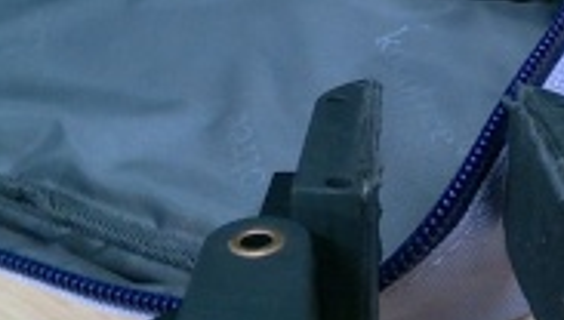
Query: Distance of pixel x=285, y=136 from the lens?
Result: 0.152 meters
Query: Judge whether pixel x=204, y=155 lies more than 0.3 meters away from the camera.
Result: no
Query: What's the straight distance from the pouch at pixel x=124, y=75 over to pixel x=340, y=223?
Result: 0.116 meters
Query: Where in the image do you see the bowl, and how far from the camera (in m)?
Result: not found
